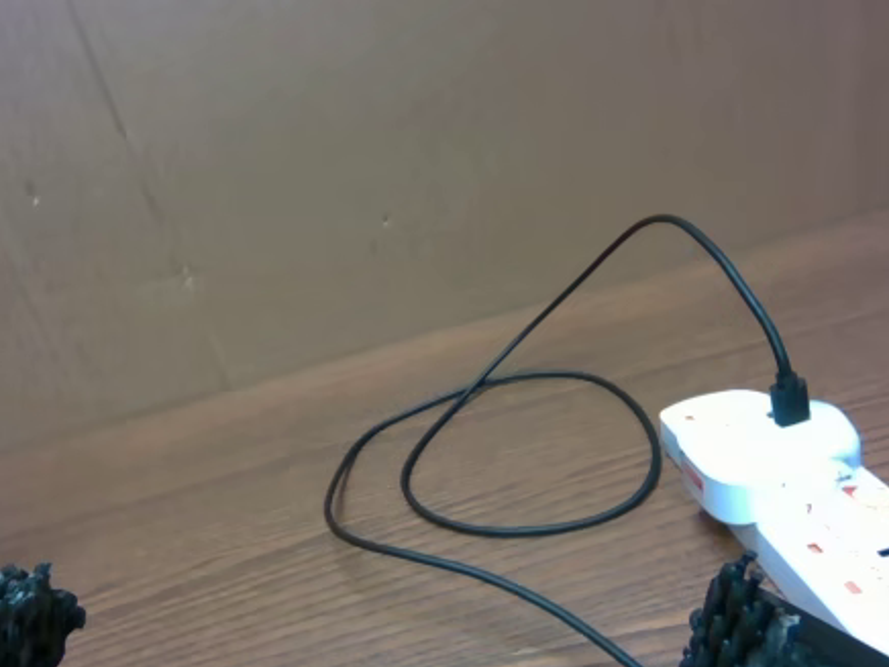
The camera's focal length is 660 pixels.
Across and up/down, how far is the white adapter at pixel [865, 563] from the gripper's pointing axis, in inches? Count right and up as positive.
[+7.4, -4.1]

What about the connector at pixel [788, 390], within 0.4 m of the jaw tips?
Yes

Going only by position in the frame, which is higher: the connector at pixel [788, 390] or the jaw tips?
The connector at pixel [788, 390]

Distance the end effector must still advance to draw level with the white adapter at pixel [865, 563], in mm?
129

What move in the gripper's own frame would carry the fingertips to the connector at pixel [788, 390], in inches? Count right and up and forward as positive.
[+7.1, -2.4, +7.5]

